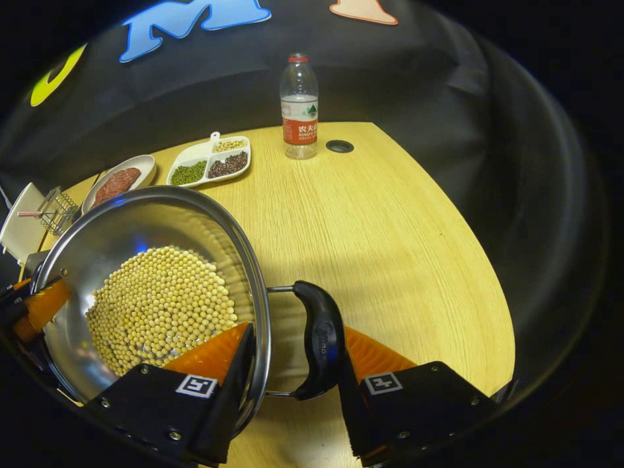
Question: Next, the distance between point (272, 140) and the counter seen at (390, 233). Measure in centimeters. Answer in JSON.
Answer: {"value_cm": 33.3}

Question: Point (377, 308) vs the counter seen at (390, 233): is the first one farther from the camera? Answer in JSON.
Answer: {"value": false}

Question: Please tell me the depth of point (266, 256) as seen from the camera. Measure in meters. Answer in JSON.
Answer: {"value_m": 0.232}

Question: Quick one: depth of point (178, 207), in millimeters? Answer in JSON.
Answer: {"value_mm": 166}

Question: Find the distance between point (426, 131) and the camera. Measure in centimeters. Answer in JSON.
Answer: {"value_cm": 46.3}

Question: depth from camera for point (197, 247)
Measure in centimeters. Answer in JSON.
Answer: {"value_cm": 18.8}

